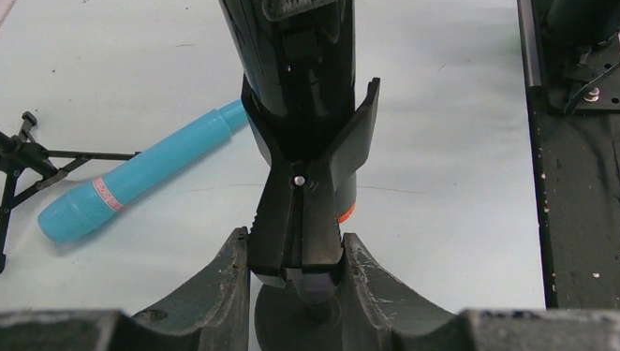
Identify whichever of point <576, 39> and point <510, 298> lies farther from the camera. point <576, 39>
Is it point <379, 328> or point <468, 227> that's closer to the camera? point <379, 328>
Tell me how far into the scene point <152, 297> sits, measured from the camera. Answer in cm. 36.2
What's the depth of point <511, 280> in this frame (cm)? 32.1
